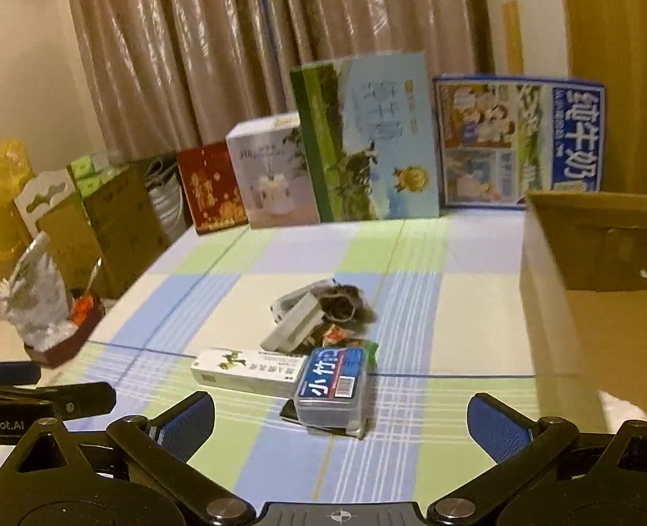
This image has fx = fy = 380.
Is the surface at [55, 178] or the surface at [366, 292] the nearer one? the surface at [366, 292]
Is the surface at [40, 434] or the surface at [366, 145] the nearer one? the surface at [40, 434]
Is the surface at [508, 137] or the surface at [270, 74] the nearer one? the surface at [508, 137]
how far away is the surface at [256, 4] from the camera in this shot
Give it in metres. 1.253 metres
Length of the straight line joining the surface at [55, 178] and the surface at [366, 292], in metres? 1.506 metres
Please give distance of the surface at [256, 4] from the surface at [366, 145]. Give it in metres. 1.112 metres
